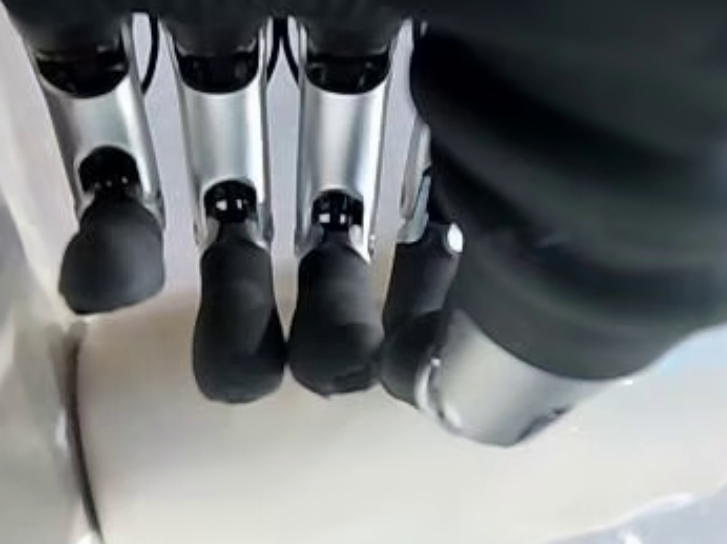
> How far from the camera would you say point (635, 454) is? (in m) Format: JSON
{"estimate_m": 0.161}
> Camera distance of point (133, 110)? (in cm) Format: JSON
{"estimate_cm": 12.4}
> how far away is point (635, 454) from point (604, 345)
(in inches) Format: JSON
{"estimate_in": 3.8}
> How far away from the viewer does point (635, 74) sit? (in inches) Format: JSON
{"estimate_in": 2.1}
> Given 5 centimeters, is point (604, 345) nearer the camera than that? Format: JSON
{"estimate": false}
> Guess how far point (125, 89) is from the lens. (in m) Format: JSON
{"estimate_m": 0.120}
